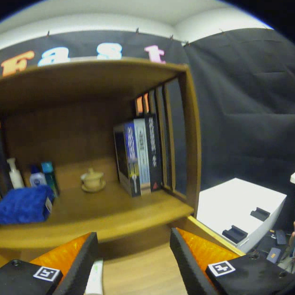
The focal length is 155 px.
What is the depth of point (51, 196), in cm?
47.7
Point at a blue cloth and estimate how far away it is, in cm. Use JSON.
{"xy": [24, 205], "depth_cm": 35.0}
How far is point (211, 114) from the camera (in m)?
1.168
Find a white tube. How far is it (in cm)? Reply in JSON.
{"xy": [95, 278], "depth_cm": 26.7}
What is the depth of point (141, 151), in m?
0.454
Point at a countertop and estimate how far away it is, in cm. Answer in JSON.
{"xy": [109, 217], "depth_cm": 37.8}
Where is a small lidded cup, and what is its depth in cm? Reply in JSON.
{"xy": [92, 180], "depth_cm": 54.3}
